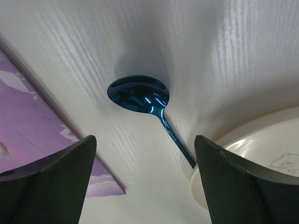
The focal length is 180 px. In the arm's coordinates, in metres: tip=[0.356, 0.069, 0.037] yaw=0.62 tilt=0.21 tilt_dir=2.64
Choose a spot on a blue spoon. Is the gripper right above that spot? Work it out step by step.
Blue spoon: at (138, 93)
Spot straight below the gripper: (147, 121)
Gap right in the picture ≈ -0.005 m
Gap up in the picture ≈ 0.037 m
Picture right, in the arm's axes = (cos(yaw), sin(yaw)) = (cos(0.62), sin(0.62)) = (0.814, 0.581)
Picture up, in the arm's axes = (-sin(yaw), cos(yaw)) = (-0.581, 0.814)
Move = gap right * picture right + gap up * picture up = -0.005 * (0.814, 0.581) + 0.037 * (-0.581, 0.814) = (-0.026, 0.027) m
Goal = tip + move = (0.356, 0.069) + (-0.026, 0.027) = (0.330, 0.096) m
Length of the move = sqrt((-0.026)^2 + 0.027^2) = 0.037 m
Lined up (within 0.02 m)? 0.037 >= 0.02, so no
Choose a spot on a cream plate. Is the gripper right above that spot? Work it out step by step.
Cream plate: at (252, 154)
Spot straight below the gripper: (147, 121)
Gap right in the picture ≈ 0.104 m
Gap up in the picture ≈ -0.032 m
Picture right, in the arm's axes = (cos(yaw), sin(yaw)) = (cos(0.62), sin(0.62)) = (0.814, 0.581)
Picture up, in the arm's axes = (-sin(yaw), cos(yaw)) = (-0.581, 0.814)
Move = gap right * picture right + gap up * picture up = 0.104 * (0.814, 0.581) + (-0.032) * (-0.581, 0.814) = (0.103, 0.034) m
Goal = tip + move = (0.356, 0.069) + (0.103, 0.034) = (0.459, 0.103) m
Length of the move = sqrt(0.103^2 + 0.034^2) = 0.108 m
Lined up (within 0.02 m)? 0.108 >= 0.02, so no
